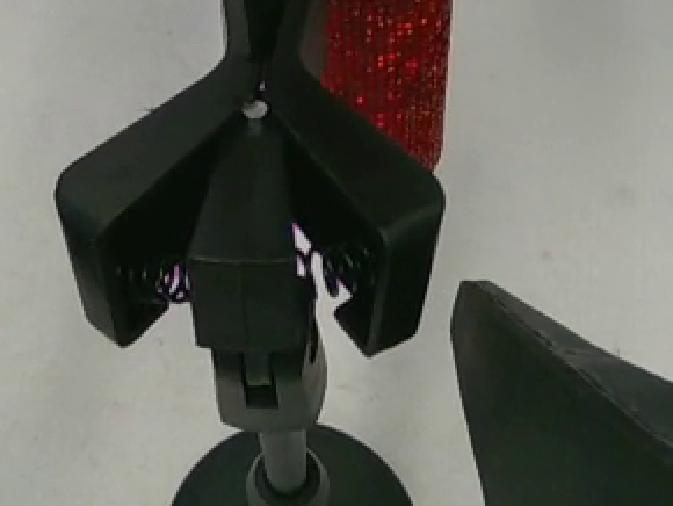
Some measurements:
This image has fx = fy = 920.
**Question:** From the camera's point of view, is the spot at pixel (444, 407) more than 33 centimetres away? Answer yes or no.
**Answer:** Yes

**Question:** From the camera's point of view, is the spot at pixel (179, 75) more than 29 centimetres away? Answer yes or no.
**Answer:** Yes

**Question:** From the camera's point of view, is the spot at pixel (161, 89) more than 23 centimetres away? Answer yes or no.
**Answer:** Yes

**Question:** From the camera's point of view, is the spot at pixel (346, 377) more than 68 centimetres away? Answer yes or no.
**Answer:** No

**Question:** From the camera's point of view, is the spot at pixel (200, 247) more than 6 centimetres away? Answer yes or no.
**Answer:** Yes

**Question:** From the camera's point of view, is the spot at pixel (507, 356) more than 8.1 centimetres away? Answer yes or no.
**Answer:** Yes

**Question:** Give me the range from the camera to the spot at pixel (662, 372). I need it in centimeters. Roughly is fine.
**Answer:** Depth: 44 centimetres.

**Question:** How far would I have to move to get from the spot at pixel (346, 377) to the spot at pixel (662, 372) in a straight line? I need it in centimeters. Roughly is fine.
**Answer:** roughly 15 centimetres

